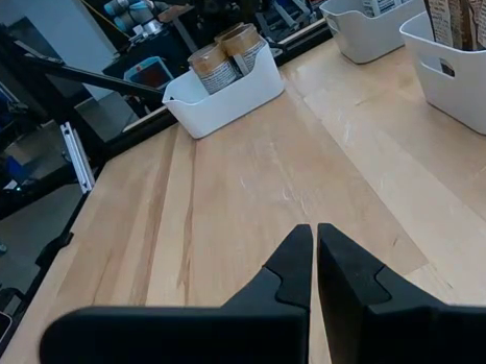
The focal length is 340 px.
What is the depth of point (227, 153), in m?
0.48
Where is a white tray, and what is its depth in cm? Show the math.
Position in the image: (205, 112)
Edge pixels: (176, 115), (273, 61)
Apparent size = √((273 - 176)² + (115 - 61)²) = 111 px
Actual size ≈ 18.0 cm
Depth = focal length × actual size / apparent size = 340 × 18.0 / 111 = 55.1 cm
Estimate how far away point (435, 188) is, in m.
0.26
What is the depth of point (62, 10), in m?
4.70
